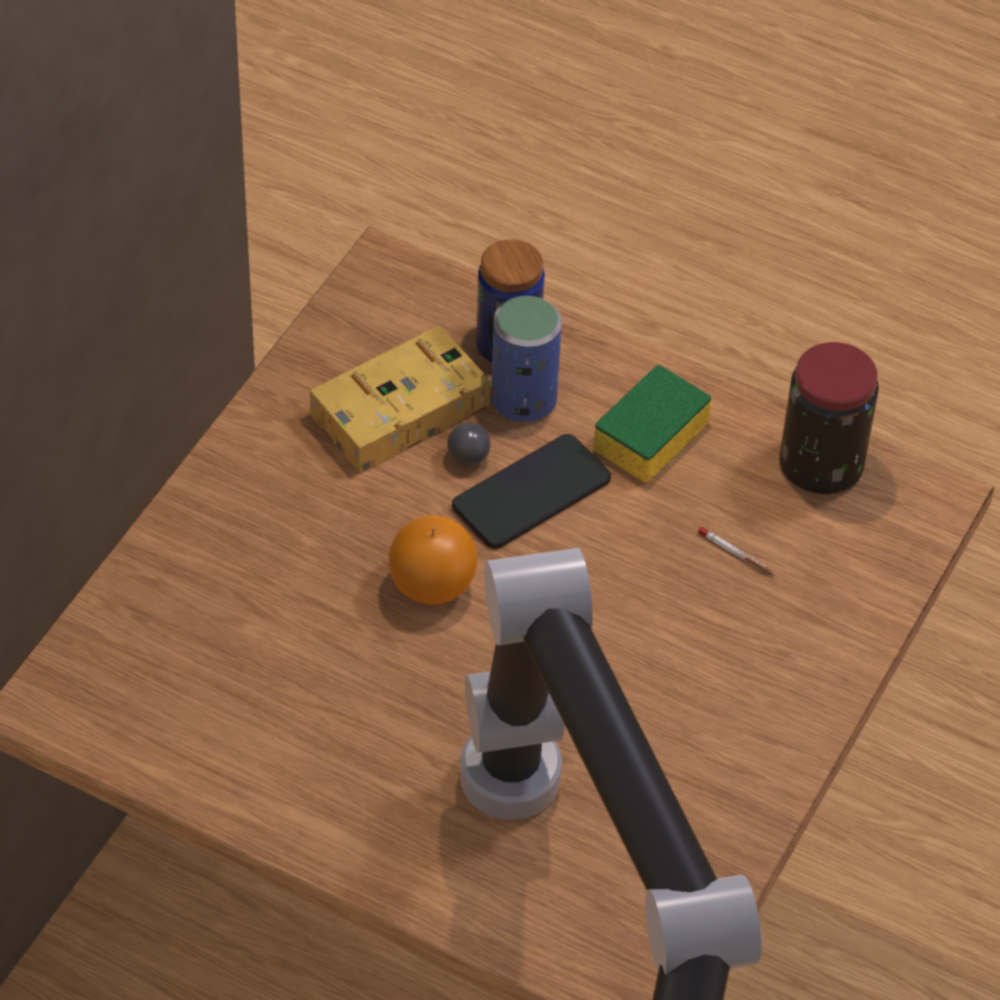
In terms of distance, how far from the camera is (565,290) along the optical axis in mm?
4276

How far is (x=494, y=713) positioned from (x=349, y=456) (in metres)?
0.440

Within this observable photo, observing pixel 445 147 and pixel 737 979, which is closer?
pixel 737 979

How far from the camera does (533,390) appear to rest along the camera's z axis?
301.0cm

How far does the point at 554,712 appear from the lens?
8.761ft

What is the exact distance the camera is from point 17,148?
2792mm

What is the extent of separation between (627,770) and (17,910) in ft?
4.368

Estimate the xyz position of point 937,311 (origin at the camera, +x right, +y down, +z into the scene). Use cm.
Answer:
(60.7, -26.2, 427.0)

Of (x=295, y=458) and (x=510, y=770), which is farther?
(x=295, y=458)

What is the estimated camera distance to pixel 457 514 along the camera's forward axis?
9.762 feet

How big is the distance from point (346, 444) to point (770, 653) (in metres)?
0.465

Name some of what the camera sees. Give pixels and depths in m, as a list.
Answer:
- box (399, 398): 3.017 m
- jar (829, 418): 2.910 m

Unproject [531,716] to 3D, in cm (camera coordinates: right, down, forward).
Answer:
(2.7, 18.7, 265.3)

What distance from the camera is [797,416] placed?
2936mm

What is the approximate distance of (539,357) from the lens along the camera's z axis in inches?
117.10

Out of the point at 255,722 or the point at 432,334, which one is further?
the point at 432,334

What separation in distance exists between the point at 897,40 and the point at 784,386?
0.720m

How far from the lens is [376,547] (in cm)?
295.0
